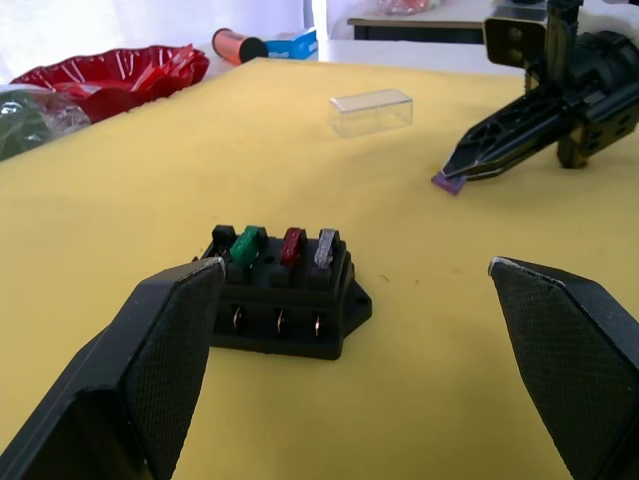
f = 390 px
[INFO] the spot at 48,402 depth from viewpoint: 5.4 cm.
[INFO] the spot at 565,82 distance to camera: 22.5 cm.
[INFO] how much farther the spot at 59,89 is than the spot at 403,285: 31.5 cm.
